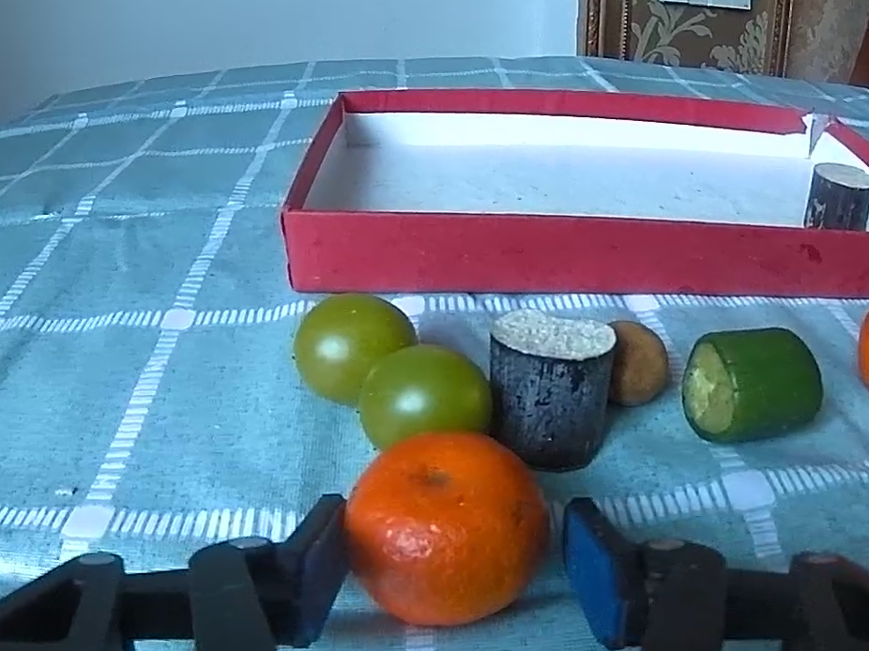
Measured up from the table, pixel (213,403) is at 0.00 meters.
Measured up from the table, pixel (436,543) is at 0.03 meters.
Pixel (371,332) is 0.03 meters above the table.
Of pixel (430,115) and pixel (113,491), pixel (430,115) is higher.
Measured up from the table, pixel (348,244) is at 0.02 meters.
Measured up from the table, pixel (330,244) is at 0.02 meters.
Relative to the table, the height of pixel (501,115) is 0.02 meters.
